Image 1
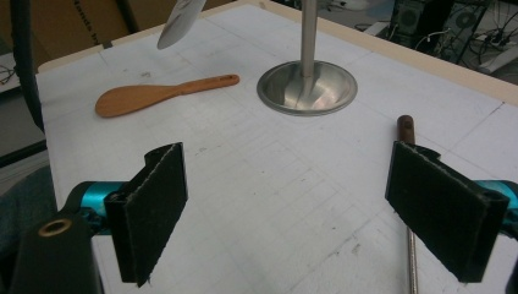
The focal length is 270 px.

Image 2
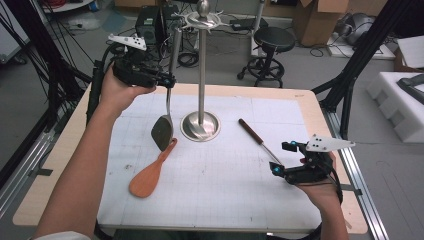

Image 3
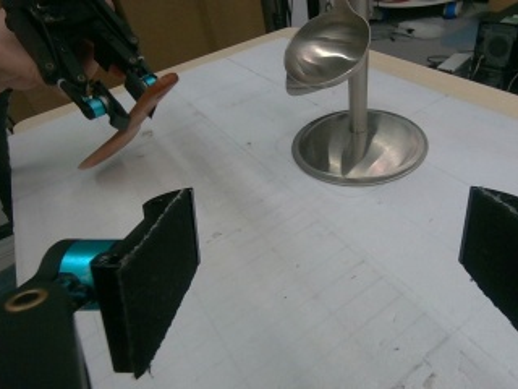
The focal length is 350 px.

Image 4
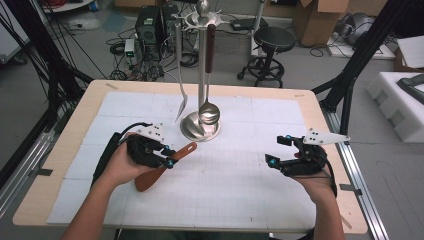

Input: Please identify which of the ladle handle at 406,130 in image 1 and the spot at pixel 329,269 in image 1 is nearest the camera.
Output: The closer one is the spot at pixel 329,269 in image 1.
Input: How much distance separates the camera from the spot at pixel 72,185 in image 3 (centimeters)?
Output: 42.8 cm.
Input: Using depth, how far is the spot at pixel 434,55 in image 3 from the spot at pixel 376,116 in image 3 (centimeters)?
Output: I get 191.3 cm.
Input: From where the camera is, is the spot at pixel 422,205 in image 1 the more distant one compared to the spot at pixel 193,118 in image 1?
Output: nope
